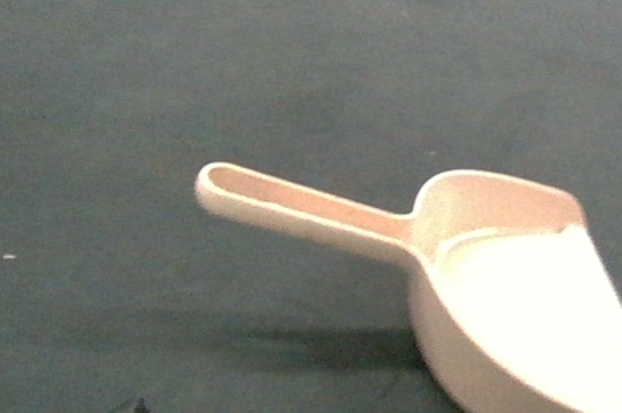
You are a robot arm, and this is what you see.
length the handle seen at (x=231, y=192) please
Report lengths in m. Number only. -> 0.116
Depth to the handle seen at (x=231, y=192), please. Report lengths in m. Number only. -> 0.327
